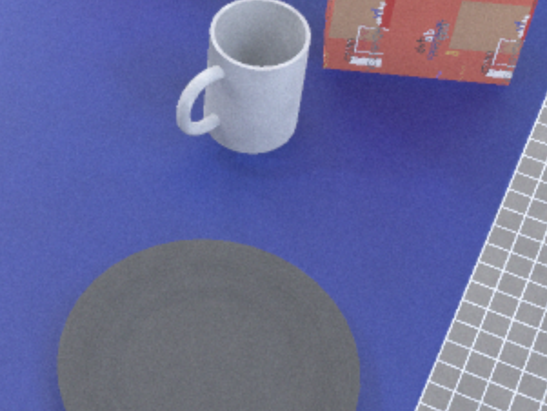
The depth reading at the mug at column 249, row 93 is 97.0 centimeters.
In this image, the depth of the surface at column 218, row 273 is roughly 94.4 centimeters.
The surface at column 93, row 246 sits 96.0 centimeters from the camera.
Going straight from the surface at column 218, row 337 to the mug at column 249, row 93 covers 17.7 centimeters.
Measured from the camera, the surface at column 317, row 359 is 91.0 centimeters away.
